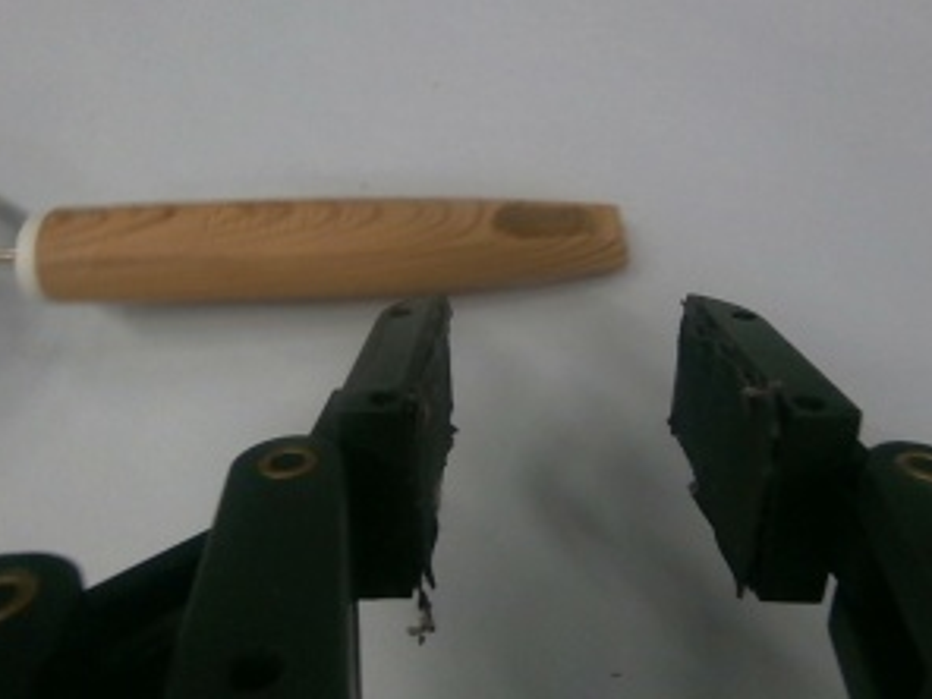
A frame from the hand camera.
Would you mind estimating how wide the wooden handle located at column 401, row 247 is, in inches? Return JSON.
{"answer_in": 0.8}
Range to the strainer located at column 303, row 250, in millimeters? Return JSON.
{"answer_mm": 137}
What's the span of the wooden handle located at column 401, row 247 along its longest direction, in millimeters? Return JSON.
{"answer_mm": 121}
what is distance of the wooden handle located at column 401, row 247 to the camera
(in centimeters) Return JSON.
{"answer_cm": 13.9}
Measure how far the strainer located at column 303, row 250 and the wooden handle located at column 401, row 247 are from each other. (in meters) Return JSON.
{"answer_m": 0.019}
